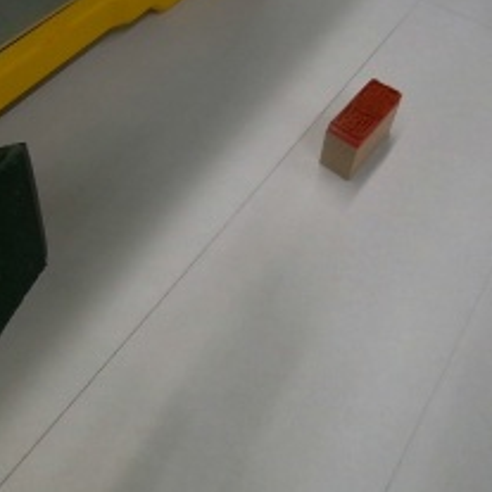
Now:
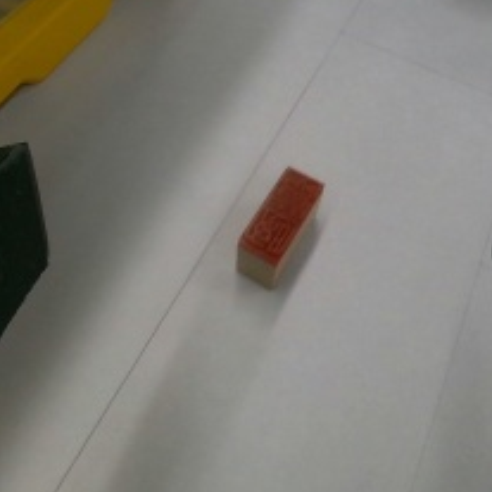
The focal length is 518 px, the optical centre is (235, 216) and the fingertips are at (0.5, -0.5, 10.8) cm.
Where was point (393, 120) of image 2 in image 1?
[464, 67]
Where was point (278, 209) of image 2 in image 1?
[362, 106]
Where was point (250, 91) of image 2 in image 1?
[340, 33]
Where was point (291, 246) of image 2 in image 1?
[371, 136]
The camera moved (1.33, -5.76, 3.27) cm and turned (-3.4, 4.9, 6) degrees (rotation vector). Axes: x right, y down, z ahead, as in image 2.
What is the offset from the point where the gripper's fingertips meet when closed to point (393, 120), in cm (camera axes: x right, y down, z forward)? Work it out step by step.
Same point in image 1: (464, 67)
Lens distortion: small
Corrected for the turn = (464, 67) rotated by (3.4, -4.9, -6) degrees = (399, 18)
Disparity in y = 18 - 120 = -102 px
Pixels from centre = 18 - 216 = -198 px
Depth = (focal length · move down - pixels from centre · move ahead) / disparity = (518 · (-5.76) - (-198) · 3.27) / (-102) = (-2983.68 - (-647.46)) / (-102) = -2336.22 / (-102) = 22.9 cm
Right of the camera = (x - centre x) · depth / focal length = (393 - 235) · 22.9 / 518 = 7.0 cm
Down from the camera = (y - centre y) · depth / focal length = (120 - 216) · 22.9 / 518 = -4.2 cm
From the fingertips = (right, down, depth) - fingertips = (7.0, -4.2, 22.9) - (0.5, -0.5, 10.8) = (6.5, -3.7, 12.1) cm
Between the fingers? no
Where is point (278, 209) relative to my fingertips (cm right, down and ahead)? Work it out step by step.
Same point in image 1: (362, 106)
Lens distortion: small
Corrected for the turn = (362, 106) rotated by (3.4, -4.9, -6) degrees = (304, 65)
Disparity in y = 65 - 209 = -144 px
Pixels from centre = 65 - 216 = -151 px
Depth = (focal length · move down - pixels from centre · move ahead) / disparity = (518 · (-5.76) - (-151) · 3.27) / (-144) = (-2983.68 - (-493.77)) / (-144) = -2489.91 / (-144) = 17.3 cm
Right of the camera = (x - centre x) · depth / focal length = (278 - 235) · 17.3 / 518 = 1.4 cm
Down from the camera = (y - centre y) · depth / focal length = (209 - 216) · 17.3 / 518 = -0.2 cm
From the fingertips = (right, down, depth) - fingertips = (1.4, -0.2, 17.3) - (0.5, -0.5, 10.8) = (0.9, 0.3, 6.5) cm
Between the fingers? no
